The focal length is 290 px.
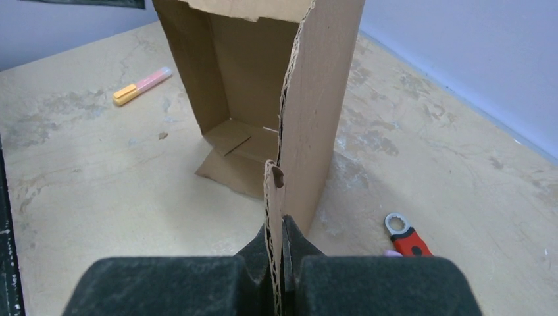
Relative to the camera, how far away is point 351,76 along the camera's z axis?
55.4 cm

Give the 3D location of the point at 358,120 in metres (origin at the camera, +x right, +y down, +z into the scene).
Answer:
(0.127, -0.071, 0.489)

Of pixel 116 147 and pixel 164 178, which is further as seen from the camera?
pixel 116 147

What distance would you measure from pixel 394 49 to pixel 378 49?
0.041 meters

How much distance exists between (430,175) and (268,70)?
0.283 meters

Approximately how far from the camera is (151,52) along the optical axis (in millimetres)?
606

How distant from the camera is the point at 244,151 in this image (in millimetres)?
452

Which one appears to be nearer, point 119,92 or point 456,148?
point 456,148

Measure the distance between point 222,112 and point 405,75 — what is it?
1.180 ft

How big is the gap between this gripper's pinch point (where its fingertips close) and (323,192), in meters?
0.269

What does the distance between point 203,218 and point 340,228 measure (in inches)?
7.29

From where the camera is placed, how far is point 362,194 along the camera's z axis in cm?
40.8

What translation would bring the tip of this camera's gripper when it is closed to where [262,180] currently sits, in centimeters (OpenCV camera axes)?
(-3.0, 0.1, 27.4)

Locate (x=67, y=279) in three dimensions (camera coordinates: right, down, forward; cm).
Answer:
(-26.6, 14.4, 34.5)

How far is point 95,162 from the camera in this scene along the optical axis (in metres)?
0.444

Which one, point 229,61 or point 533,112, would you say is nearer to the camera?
point 229,61

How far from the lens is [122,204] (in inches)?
15.85

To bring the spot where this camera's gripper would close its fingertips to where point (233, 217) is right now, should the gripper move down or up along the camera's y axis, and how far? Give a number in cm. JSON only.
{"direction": "down", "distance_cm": 4.9}

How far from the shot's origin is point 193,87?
1.253 feet

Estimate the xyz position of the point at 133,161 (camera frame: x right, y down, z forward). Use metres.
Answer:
(-0.236, -0.001, 0.444)

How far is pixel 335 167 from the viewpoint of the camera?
0.434 m

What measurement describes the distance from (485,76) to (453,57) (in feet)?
0.219

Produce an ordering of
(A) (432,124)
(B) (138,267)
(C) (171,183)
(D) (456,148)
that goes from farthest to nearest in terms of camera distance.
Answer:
(A) (432,124) → (D) (456,148) → (C) (171,183) → (B) (138,267)

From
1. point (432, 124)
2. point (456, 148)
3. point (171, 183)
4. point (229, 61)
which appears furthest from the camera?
point (432, 124)

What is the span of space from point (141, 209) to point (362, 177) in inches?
12.62

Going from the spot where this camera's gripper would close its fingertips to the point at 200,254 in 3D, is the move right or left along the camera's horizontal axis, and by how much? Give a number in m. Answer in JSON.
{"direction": "left", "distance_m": 0.104}

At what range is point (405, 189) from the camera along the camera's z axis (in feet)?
1.353
